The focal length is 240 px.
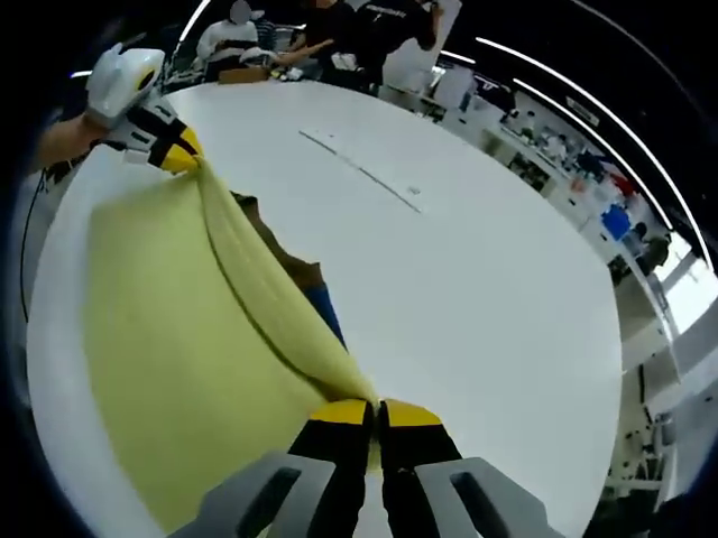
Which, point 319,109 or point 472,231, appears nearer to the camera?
point 472,231

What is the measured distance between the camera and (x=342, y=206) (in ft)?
0.800

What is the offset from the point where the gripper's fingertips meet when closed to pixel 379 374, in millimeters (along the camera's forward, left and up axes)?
(22, 5, -2)

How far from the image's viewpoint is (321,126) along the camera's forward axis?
0.399 m

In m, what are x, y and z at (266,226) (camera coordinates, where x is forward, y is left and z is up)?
(0.192, 0.093, 0.055)

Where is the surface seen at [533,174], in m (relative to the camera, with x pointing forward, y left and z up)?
(3.365, -3.091, 2.172)

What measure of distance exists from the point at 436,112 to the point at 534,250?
9.390 ft

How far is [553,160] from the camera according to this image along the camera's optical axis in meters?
3.491

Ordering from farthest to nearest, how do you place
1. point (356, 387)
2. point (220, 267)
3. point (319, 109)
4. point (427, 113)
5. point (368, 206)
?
point (427, 113) → point (319, 109) → point (368, 206) → point (220, 267) → point (356, 387)

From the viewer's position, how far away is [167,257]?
0.143 metres

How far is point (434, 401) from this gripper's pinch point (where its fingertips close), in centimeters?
4.4

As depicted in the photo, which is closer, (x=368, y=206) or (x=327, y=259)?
(x=327, y=259)

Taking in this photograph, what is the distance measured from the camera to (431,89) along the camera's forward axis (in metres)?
1.690

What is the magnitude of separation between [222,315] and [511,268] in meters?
0.310

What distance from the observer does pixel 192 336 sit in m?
0.120

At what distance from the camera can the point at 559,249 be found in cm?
37.4

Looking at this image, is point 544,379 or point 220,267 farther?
point 544,379

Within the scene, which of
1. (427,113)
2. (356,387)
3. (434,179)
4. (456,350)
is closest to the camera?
(356,387)

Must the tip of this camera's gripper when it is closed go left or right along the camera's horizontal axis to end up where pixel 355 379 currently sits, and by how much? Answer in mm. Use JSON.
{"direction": "left", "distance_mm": 20}

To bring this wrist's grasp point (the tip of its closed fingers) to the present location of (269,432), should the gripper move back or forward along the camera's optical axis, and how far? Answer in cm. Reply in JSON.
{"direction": "back", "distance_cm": 2.2}

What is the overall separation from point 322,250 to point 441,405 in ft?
0.508

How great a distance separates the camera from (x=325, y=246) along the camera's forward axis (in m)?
0.203

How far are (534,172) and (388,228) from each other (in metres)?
4.877

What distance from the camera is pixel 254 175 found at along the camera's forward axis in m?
0.245

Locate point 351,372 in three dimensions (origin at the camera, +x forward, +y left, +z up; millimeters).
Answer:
(119, 10, -44)

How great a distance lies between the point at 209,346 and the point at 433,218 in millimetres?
269

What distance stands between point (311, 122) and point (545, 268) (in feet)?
1.727
